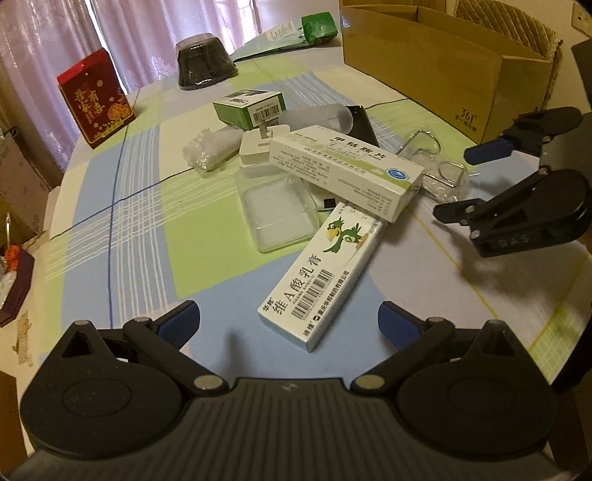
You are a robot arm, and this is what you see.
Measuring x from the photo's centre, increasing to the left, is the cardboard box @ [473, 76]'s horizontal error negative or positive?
negative
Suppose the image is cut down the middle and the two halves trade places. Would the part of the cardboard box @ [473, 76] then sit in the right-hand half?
no
